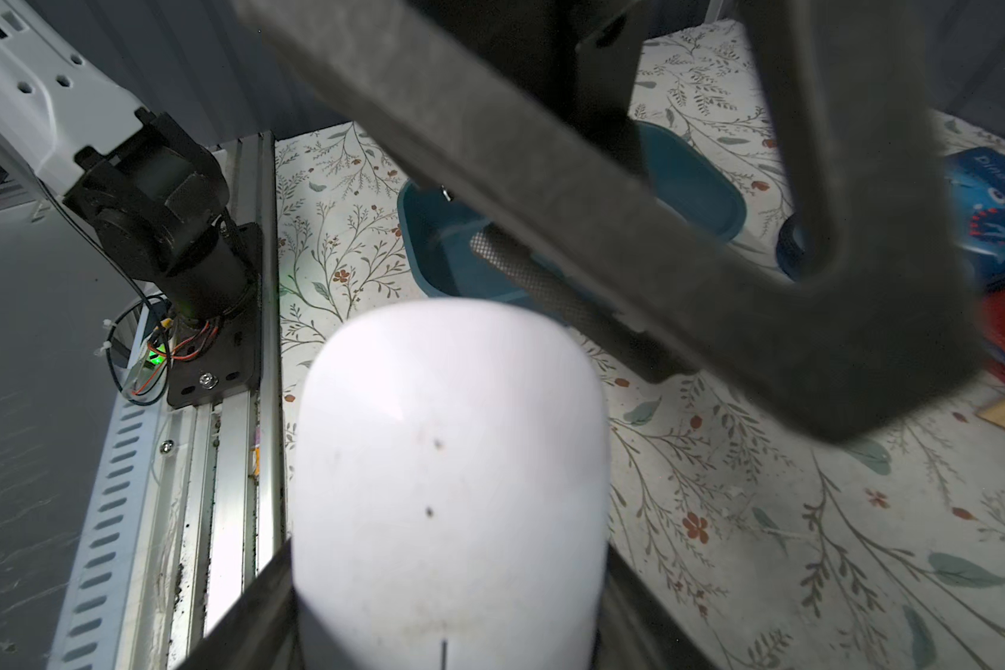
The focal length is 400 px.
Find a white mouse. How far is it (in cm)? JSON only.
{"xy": [449, 491], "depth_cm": 6.4}
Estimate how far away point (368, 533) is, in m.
0.07
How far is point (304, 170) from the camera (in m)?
0.51
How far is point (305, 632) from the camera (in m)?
0.07
